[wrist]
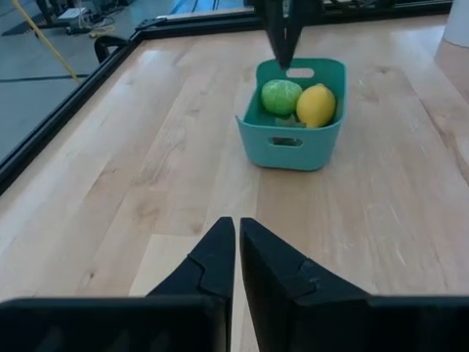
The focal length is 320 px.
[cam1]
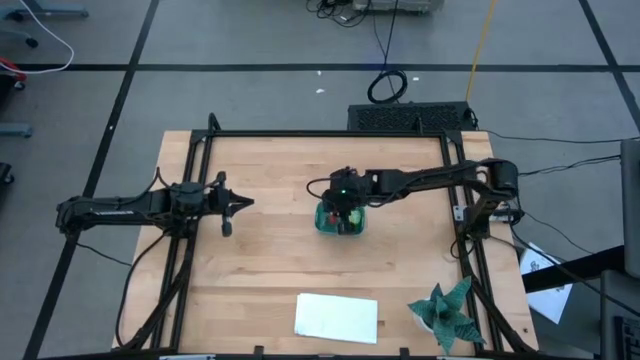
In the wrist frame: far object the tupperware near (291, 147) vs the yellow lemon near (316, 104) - The yellow lemon.
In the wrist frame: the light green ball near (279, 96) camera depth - 38.3 cm.
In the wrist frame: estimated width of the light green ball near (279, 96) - 4.6 cm.
